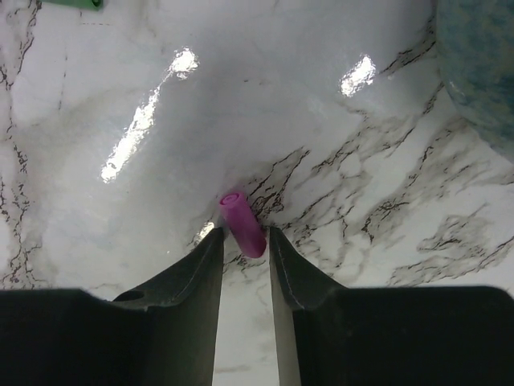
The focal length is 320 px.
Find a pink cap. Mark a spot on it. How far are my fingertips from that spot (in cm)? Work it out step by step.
Where the fingertips would meet: at (246, 236), depth ≈ 14.9 cm
Pink cap: at (241, 222), depth ≈ 14.1 cm
Ahead = object depth - fingertip depth = 14.1 - 14.9 = -0.8 cm
Right of the fingertips ≈ -0.2 cm
Down from the fingertips ≈ -0.7 cm
Total distance = √(ahead² + right² + down²) = √((-0.8)² + (-0.2)² + (-0.7)²) = 1.1 cm
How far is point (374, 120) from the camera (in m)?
0.124
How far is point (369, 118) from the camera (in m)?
0.124
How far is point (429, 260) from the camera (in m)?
0.161
